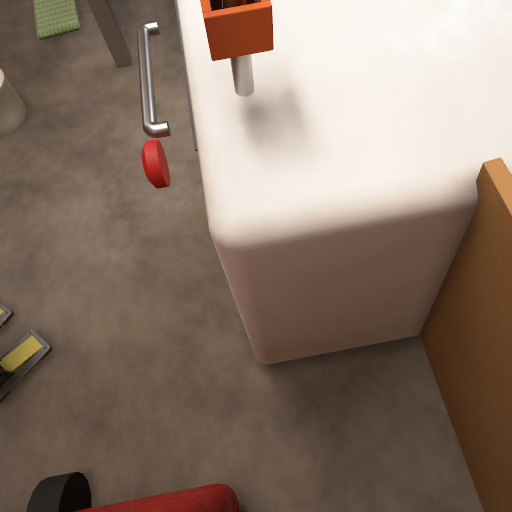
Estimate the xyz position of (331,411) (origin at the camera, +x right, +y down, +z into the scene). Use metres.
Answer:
(0.222, 0.458, 1.151)

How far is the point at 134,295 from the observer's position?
1357mm

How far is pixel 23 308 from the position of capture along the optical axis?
1366 millimetres

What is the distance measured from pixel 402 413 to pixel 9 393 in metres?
1.21

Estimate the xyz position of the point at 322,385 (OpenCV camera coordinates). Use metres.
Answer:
(0.201, 0.392, 1.184)

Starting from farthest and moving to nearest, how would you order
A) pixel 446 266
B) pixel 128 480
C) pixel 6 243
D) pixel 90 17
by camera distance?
1. pixel 90 17
2. pixel 6 243
3. pixel 128 480
4. pixel 446 266

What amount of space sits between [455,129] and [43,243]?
4.734 ft

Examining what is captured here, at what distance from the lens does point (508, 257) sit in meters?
0.45

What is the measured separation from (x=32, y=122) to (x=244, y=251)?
1.71 metres

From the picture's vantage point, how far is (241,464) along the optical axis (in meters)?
1.11

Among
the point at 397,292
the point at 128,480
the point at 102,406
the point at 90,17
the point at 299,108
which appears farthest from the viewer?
the point at 90,17

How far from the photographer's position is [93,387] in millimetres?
1231

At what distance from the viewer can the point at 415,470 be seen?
1.07 m

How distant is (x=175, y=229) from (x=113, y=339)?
17.50 inches

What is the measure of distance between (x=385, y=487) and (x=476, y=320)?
2.250 feet

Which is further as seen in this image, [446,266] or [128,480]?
[128,480]

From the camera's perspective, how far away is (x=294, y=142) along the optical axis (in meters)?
0.51

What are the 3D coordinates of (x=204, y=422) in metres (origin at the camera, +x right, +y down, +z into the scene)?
(-0.153, 0.495, 1.163)

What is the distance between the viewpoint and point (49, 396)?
1.23 metres

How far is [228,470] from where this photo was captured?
1.10 metres

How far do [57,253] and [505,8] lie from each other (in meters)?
1.46

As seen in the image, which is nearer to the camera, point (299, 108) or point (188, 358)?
point (299, 108)

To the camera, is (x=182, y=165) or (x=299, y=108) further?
(x=182, y=165)
